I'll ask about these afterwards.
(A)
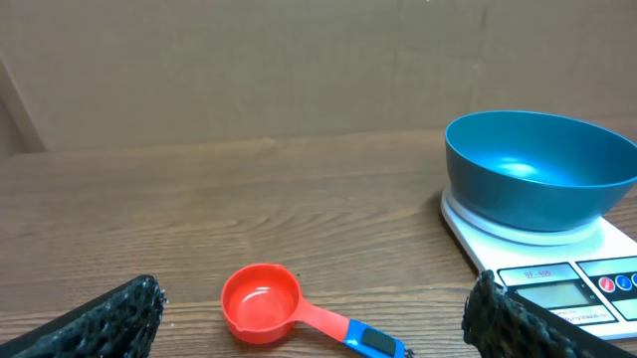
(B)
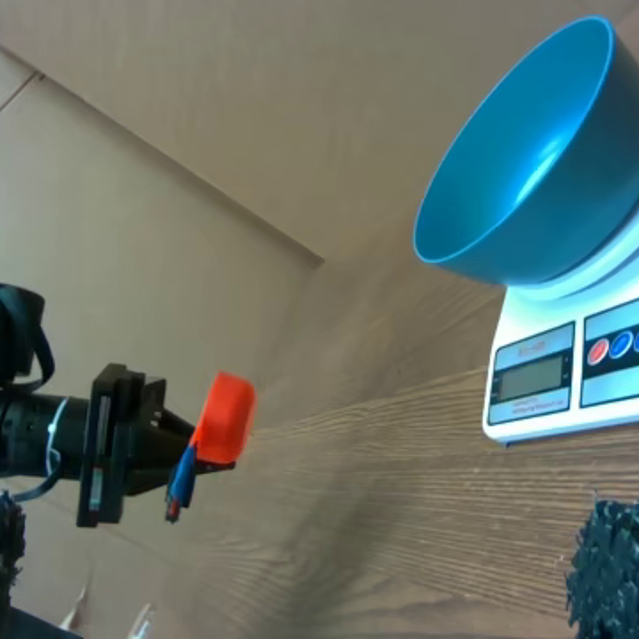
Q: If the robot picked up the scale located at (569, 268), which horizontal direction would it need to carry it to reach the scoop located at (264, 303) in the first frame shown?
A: left
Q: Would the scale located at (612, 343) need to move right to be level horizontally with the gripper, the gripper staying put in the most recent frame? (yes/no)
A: no
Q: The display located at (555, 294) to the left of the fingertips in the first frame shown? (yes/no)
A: no
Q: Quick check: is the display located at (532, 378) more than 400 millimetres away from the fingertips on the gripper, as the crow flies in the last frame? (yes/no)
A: no
